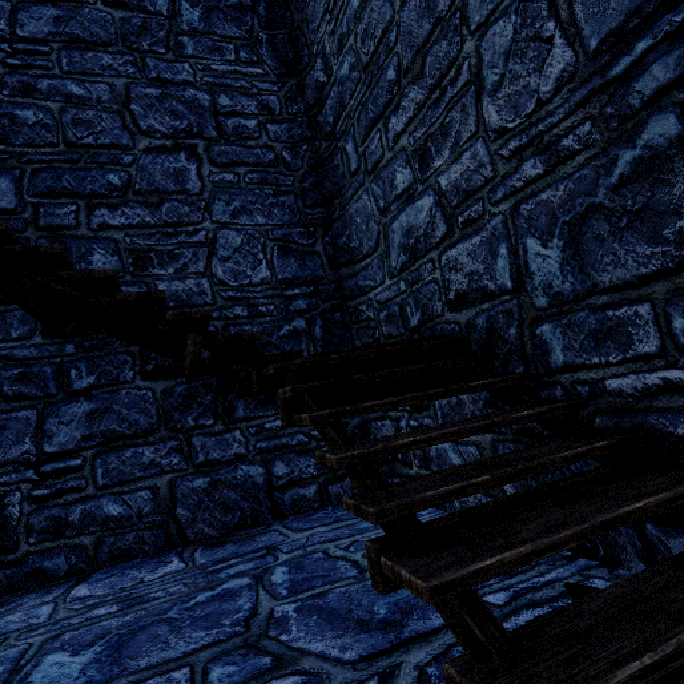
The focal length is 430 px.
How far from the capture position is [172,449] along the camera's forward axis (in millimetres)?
4860

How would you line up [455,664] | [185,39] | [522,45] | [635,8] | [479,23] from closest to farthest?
[455,664]
[635,8]
[522,45]
[479,23]
[185,39]

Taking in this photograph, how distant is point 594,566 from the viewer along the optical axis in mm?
2812

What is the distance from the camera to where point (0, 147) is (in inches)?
186

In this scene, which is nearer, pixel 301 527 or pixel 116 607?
pixel 116 607

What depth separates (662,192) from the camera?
7.21 ft

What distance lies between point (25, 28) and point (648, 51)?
6696mm

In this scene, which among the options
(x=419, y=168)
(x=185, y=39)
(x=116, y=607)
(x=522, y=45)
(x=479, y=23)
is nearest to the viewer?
(x=522, y=45)

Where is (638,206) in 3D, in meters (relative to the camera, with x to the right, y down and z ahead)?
(1.58, -0.73, 2.31)

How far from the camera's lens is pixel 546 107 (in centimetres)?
272

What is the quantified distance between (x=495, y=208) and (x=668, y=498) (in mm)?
2157

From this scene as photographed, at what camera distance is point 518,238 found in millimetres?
3077

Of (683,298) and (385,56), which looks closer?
(683,298)

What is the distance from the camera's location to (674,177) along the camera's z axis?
7.02 ft

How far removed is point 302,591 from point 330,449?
55.8 inches

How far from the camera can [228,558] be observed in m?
4.11

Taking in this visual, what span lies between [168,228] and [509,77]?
162 inches

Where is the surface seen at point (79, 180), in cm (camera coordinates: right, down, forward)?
(-319, -197, 498)

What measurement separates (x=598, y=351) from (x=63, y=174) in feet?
19.0

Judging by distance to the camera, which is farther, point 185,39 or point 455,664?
point 185,39

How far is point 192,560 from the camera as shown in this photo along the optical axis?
4.21 m

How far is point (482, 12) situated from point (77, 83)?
194 inches

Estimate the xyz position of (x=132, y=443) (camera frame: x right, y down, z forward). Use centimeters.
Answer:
(-235, 113, 472)
